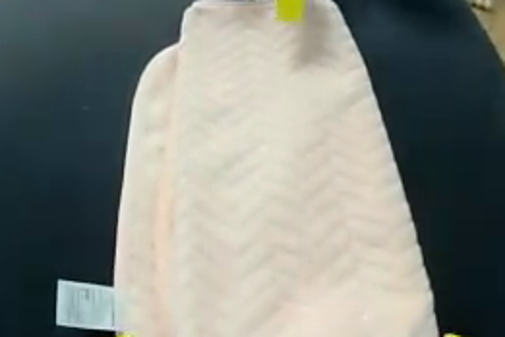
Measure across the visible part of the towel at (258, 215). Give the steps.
Actual size ~ 20.3 cm
Edges: (117, 258), (397, 174)
Size in pixels = sqrt((397 - 117)**2 + (258 - 174)**2) = 292 px
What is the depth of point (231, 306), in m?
0.23
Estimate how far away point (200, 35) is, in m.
0.34
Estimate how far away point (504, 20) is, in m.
1.73
